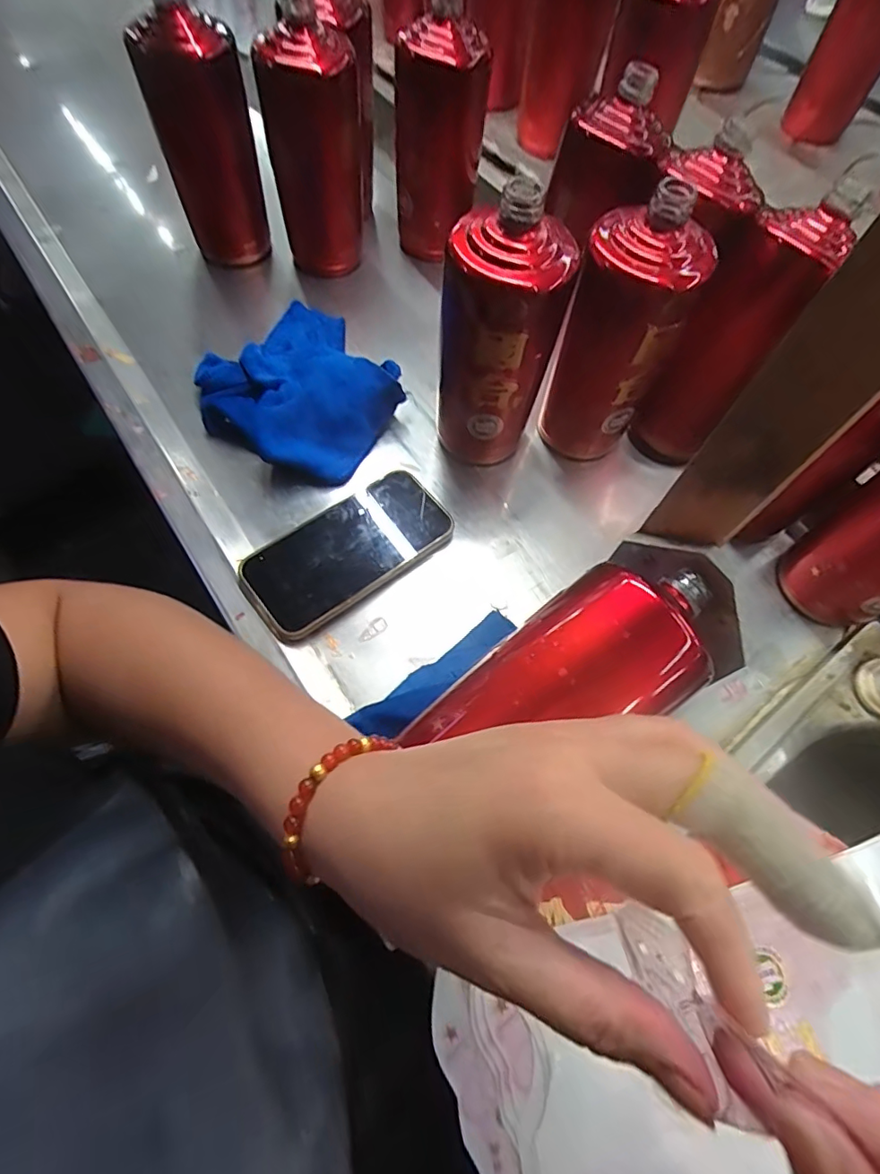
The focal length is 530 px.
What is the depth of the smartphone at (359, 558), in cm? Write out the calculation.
Edge pixels: (256, 611), (431, 495)
Physical size parallel to the image plane ≈ 16.3 cm
Size in pixels = √((431 − 256)² + (611 − 495)²) = 210 px
Distance from the camera = focal length × physical size / size in pixels = 530 × 16.3 / 210 = 41.1 cm
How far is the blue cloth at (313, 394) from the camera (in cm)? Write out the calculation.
Edge pixels: (206, 354), (359, 466)
Physical size parallel to the image plane ≈ 16.8 cm
Size in pixels = √((359 − 206)² + (466 − 354)²) = 190 px
Distance from the camera = focal length × physical size / size in pixels = 530 × 16.8 / 190 = 46.9 cm
